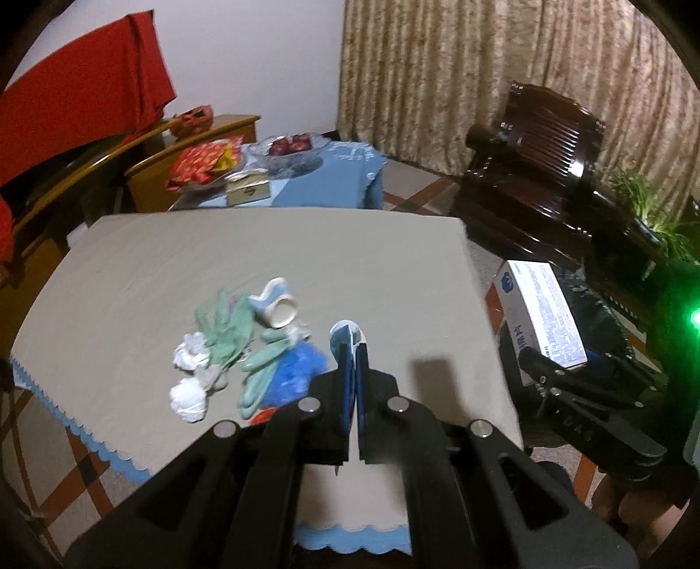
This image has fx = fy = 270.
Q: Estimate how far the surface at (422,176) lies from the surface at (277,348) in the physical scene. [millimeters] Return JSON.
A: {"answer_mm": 2043}
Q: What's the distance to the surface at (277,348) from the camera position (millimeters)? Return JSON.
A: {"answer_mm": 308}
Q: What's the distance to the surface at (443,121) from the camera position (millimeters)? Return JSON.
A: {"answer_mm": 1764}
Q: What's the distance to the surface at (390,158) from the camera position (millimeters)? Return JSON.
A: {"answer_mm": 2229}
